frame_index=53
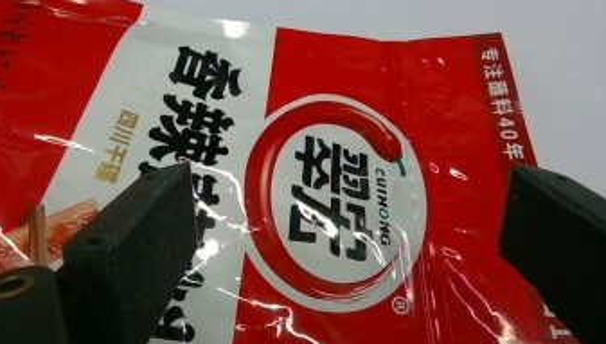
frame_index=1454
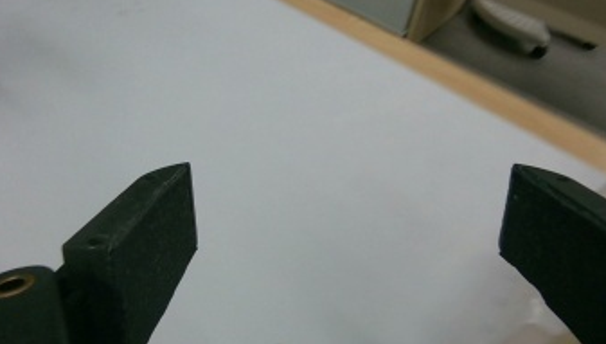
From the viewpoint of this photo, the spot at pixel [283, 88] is 414 mm away.
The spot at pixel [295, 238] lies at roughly 300 mm from the camera.
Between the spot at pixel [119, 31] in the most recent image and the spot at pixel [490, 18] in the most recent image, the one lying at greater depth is the spot at pixel [490, 18] in the most recent image.
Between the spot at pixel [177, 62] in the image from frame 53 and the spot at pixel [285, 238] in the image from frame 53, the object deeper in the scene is the spot at pixel [177, 62] in the image from frame 53.
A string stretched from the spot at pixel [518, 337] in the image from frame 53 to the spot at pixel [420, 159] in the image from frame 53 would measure 65 mm.
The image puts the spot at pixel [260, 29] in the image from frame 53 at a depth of 173 mm.
